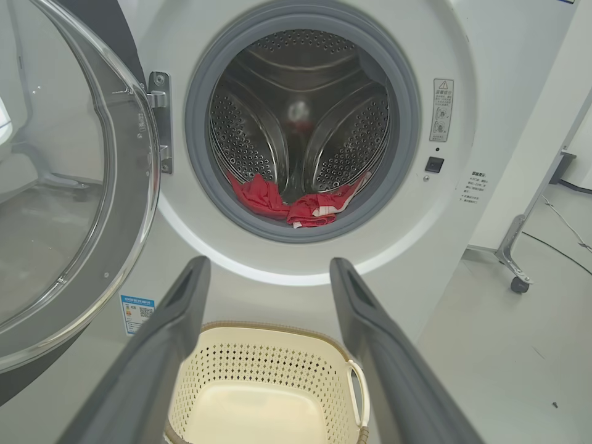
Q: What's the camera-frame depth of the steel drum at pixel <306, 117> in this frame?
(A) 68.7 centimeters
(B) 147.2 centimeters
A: A
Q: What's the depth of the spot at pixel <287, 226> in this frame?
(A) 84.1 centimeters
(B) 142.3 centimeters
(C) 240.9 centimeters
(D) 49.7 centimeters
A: D
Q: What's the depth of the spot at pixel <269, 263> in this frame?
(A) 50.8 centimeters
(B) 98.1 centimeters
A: A
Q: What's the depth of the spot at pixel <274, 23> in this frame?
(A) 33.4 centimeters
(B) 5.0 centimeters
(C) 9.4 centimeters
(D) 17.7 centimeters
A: A
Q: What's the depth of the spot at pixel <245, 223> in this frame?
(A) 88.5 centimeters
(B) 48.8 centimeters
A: B
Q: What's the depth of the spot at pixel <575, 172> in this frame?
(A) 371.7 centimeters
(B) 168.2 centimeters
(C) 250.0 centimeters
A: C
